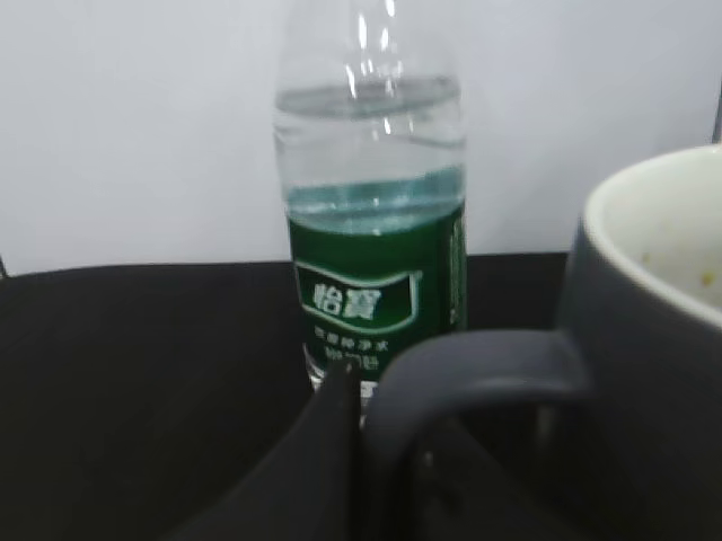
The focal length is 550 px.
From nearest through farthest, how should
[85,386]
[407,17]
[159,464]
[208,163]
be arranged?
[159,464]
[85,386]
[407,17]
[208,163]

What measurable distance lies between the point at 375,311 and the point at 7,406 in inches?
6.16

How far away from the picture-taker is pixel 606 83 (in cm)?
26.4

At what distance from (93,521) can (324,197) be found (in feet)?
0.38

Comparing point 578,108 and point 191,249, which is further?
point 191,249

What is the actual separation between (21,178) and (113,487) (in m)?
0.22

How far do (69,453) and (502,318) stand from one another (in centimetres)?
17.5

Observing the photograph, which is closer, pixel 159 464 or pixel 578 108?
pixel 159 464

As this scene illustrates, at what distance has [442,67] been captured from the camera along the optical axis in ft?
0.88

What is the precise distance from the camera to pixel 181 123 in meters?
0.29

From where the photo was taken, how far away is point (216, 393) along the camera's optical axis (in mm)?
213

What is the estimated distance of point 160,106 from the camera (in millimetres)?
291

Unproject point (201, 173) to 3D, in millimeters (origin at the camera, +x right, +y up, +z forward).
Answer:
(-88, 43, 305)

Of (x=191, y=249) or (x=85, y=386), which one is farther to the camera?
(x=191, y=249)

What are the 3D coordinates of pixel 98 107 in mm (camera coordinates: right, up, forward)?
(-139, 76, 295)

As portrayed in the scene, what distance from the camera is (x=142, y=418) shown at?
8.04 inches

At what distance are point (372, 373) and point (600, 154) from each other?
177mm

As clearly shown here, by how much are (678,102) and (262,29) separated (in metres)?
0.20

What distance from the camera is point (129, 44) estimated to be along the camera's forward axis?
0.28m

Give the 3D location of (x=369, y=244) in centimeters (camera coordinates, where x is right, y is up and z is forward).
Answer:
(0.2, 0.2, 15.9)

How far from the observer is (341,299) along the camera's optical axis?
0.17 meters

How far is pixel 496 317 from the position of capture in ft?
0.81

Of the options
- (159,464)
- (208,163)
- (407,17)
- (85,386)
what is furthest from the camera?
(208,163)
